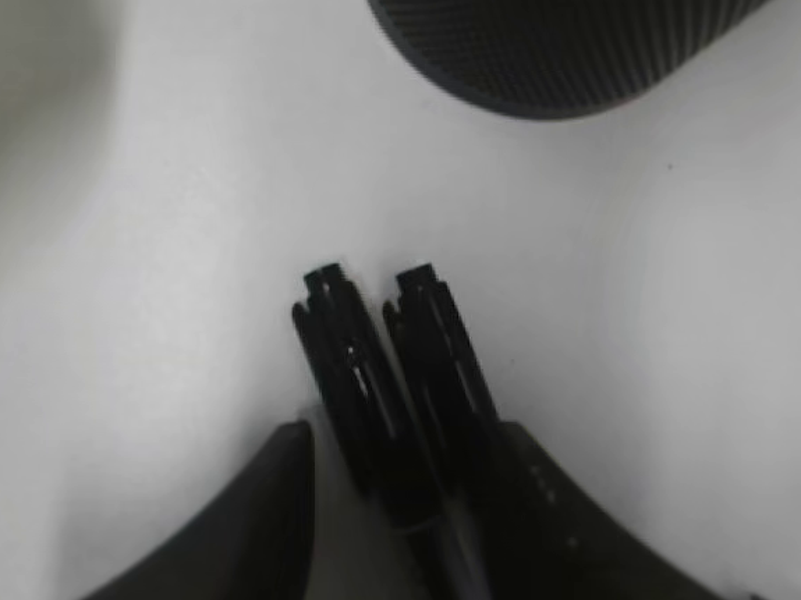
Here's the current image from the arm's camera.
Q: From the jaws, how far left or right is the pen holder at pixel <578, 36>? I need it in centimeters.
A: right 2.6
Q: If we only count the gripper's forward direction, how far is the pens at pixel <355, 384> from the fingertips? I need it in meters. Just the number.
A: 0.008
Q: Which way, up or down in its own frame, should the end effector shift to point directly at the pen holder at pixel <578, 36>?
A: up
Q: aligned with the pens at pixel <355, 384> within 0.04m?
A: Yep
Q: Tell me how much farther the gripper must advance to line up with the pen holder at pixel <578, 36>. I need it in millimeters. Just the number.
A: 10
